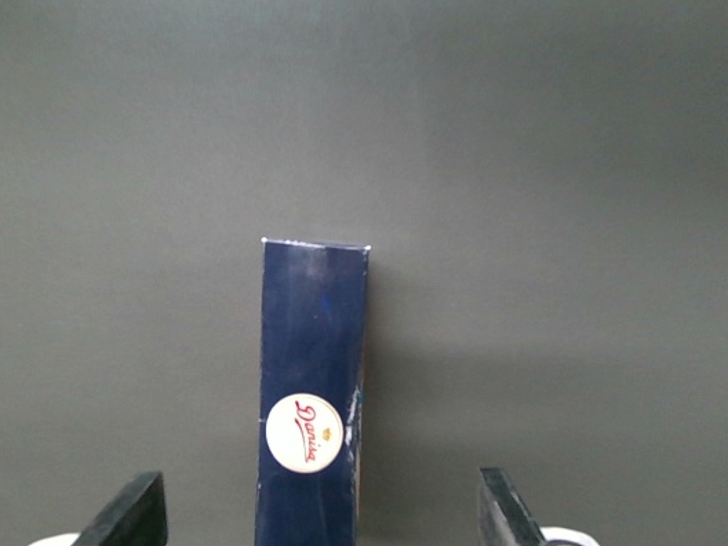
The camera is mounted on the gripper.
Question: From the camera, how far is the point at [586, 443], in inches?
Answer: Its depth is about 13.6 in.

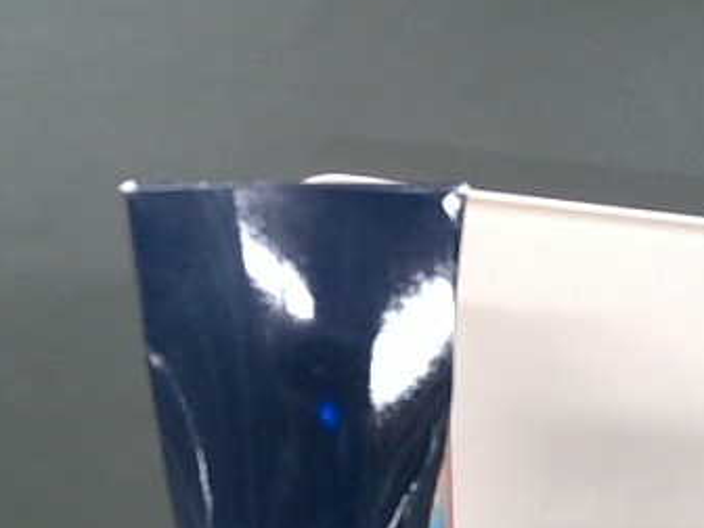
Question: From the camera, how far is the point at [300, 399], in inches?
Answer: Its depth is about 4.2 in.

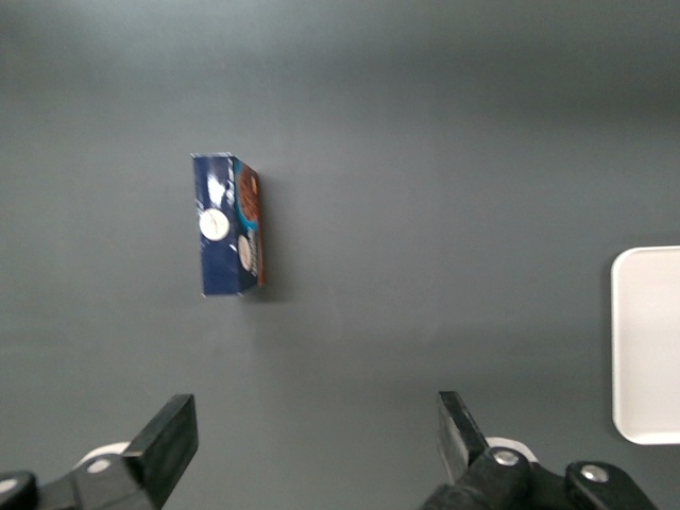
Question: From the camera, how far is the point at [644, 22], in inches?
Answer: Its depth is about 21.0 in.

